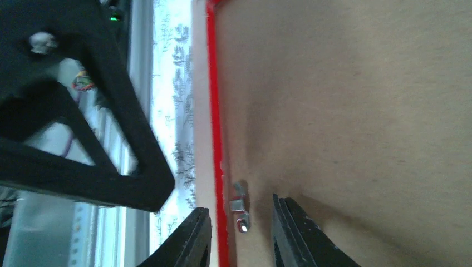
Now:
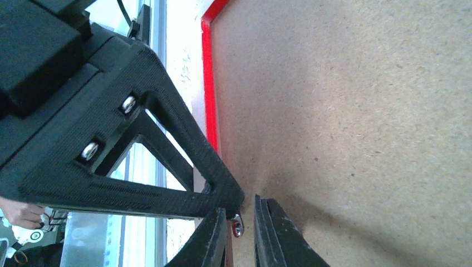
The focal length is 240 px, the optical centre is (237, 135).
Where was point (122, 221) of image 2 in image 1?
[98, 207]
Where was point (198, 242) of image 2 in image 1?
on the gripper
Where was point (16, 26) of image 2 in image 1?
out of view
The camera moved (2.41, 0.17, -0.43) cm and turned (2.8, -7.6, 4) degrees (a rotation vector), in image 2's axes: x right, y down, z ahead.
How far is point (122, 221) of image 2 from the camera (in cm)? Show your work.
Same point in image 1: (98, 207)
Lens distortion: small
With the camera's turn undone = (98, 207) rotated by (-2.8, 7.6, -4) degrees = (141, 223)
Shift in x = 141 - 122 = 19 px
Pixels from centre = 141 - 237 = -96 px
Depth = (focal length * move right - pixels from centre * move ahead) / shift = (240 * 2.41 - (-96) * (-0.43)) / 19 = (578.4 - 41.28) / 19 = 537.12 / 19 = 28.3 cm
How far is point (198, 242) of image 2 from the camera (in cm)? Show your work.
Same point in image 1: it moves with the camera, so can't triangulate
Depth: about 6.3 cm
